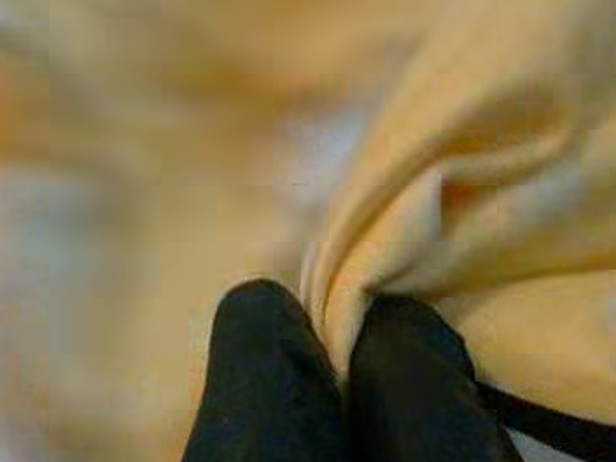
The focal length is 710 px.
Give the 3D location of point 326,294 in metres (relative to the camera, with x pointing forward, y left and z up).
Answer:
(0.087, -0.002, -0.008)

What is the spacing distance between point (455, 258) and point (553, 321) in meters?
0.014

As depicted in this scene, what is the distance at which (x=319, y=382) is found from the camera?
0.073 meters

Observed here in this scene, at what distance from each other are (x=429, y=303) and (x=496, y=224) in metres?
0.013

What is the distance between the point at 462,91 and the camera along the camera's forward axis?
0.089m

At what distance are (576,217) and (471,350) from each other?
22 millimetres

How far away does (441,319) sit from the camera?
8.3 cm

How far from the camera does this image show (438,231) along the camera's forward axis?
0.289 ft

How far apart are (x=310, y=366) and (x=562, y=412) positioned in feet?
0.106

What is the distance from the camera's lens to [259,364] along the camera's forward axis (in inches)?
2.87

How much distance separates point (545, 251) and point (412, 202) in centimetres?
2.0

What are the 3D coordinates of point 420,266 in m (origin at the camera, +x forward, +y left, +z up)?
(0.089, -0.014, -0.005)

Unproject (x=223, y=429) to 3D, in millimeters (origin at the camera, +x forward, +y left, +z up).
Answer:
(66, 8, -19)

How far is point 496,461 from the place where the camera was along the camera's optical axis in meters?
0.064

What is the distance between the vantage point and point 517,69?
0.293 feet

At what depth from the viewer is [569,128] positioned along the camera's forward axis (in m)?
0.092

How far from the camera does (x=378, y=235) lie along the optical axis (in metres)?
0.086
